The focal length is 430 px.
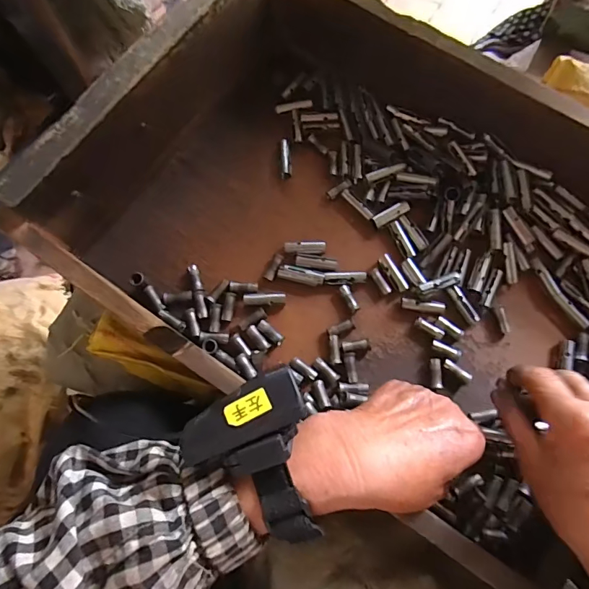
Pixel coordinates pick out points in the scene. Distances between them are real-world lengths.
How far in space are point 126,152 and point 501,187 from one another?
32.7 cm

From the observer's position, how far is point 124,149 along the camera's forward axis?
1.160ft

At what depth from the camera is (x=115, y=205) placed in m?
0.391

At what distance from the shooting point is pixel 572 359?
0.360m

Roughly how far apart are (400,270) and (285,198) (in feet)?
0.417

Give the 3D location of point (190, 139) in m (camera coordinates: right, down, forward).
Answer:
(-0.102, -0.151, 0.420)

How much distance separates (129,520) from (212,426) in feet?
0.207

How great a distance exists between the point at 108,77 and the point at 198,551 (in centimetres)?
31.7

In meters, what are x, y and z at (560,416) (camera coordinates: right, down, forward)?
(0.158, 0.072, 0.255)

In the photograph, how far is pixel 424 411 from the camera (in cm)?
28.1

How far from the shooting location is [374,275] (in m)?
0.381

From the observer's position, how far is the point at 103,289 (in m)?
0.295

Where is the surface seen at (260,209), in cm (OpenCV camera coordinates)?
(-3.2, -8.0, 40.8)

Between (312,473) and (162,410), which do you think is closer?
(312,473)

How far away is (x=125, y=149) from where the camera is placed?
0.354 meters

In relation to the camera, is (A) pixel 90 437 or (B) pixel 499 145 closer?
(A) pixel 90 437

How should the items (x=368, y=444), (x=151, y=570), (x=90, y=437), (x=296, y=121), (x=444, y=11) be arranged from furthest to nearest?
(x=444, y=11)
(x=296, y=121)
(x=90, y=437)
(x=368, y=444)
(x=151, y=570)

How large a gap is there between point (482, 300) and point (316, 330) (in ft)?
0.483

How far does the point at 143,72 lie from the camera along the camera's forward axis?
320mm

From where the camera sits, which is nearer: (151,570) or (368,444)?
(151,570)

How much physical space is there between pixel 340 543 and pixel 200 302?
0.733ft

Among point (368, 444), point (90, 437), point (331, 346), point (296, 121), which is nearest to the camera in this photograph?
point (368, 444)

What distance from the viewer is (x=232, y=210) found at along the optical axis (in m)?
0.408
